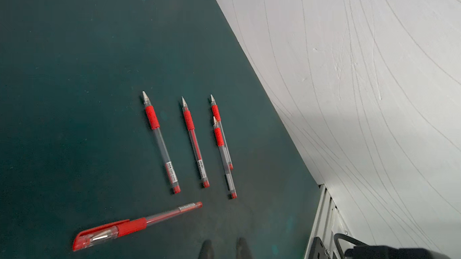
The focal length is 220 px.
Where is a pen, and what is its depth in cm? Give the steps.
Location: (151, 114)
Edge pixels: (143, 91), (177, 193)
Size in pixels = sqrt((177 - 143)^2 + (193 - 91)^2) = 108 px
Physical size: about 13.4 cm
Depth = focal length * physical size / size in pixels = 220 * 13.4 / 108 = 27.3 cm
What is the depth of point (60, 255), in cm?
18.0
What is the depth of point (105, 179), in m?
0.227
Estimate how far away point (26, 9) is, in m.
0.238
